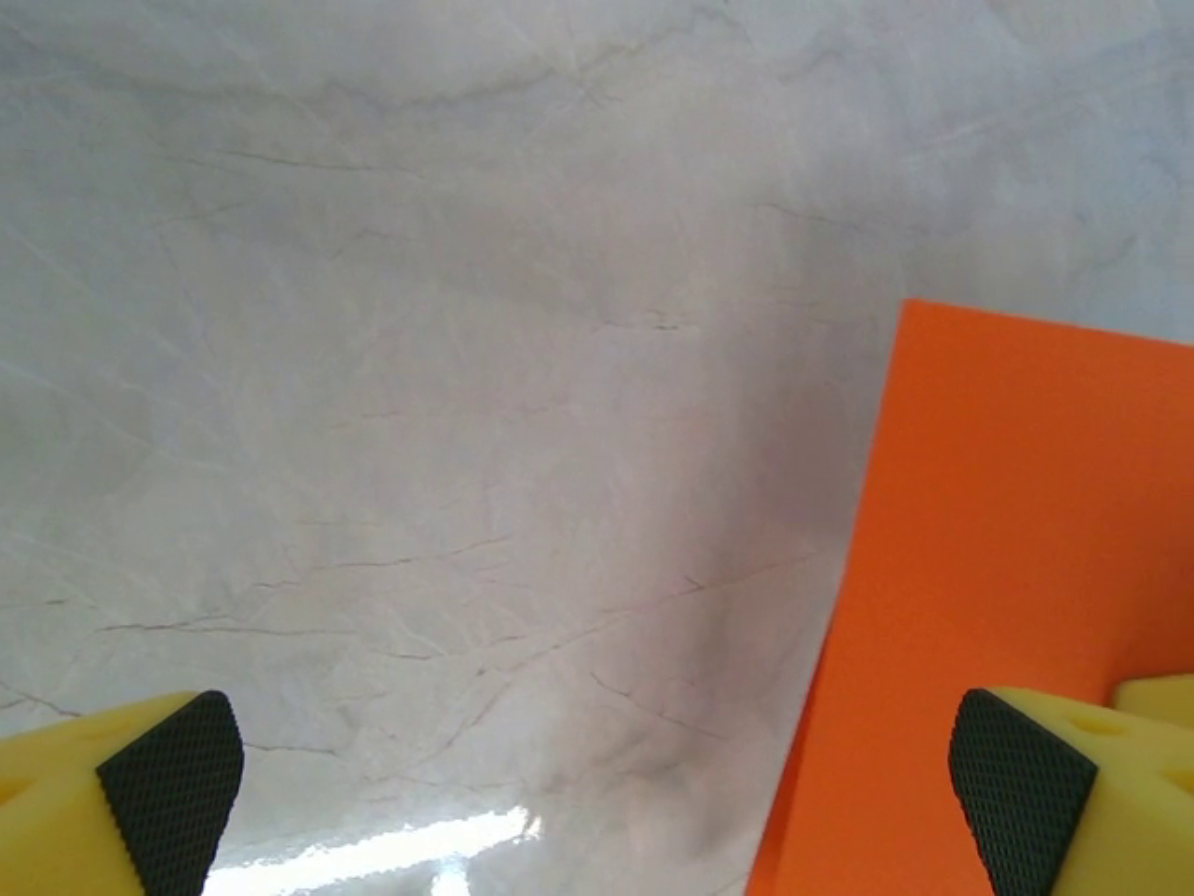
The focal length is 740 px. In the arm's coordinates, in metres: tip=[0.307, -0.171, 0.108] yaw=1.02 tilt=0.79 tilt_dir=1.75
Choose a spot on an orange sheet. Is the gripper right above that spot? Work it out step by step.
Orange sheet: pixel (1021, 551)
Spot straight below the gripper: (349, 618)
Offset right in the image: about 0.139 m
Offset up in the image: about 0.013 m
Image right, in the arm's axes = (cos(yaw), sin(yaw)) = (cos(1.02), sin(1.02)) = (0.523, 0.852)
Image up, in the arm's axes = (-sin(yaw), cos(yaw)) = (-0.852, 0.523)
Move = offset right * image right + offset up * image up = 0.139 * (0.523, 0.852) + 0.013 * (-0.852, 0.523) = (0.062, 0.125) m
Target = tip + move = (0.307, -0.171) + (0.062, 0.125) = (0.369, -0.046) m
Length of the move = sqrt(0.062^2 + 0.125^2) = 0.140 m
Lined up (within 0.02 m)? 0.140 >= 0.02, so no
